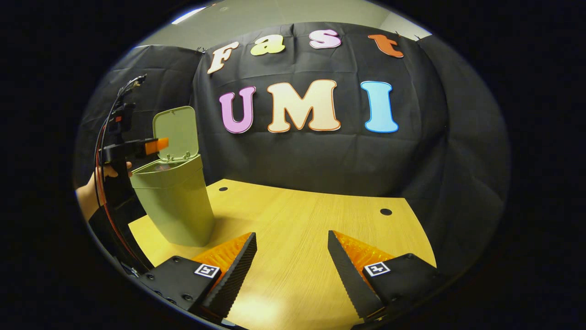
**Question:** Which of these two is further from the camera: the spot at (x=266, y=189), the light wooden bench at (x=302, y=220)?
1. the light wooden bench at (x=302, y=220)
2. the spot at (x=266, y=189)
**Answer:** 2

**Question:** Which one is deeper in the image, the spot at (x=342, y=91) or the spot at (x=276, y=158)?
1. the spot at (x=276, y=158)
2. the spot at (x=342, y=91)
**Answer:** 1

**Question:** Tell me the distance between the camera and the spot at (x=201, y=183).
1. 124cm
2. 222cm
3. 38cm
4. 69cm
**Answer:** 3

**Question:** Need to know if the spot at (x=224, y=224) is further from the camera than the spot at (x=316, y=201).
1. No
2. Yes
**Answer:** 1

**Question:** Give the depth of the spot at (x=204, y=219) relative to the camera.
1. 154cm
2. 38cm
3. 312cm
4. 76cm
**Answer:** 2

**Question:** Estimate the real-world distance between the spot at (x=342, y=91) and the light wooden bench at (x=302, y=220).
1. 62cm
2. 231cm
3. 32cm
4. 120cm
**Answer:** 1

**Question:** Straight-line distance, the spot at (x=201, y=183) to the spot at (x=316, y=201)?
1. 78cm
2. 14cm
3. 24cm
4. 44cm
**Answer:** 4

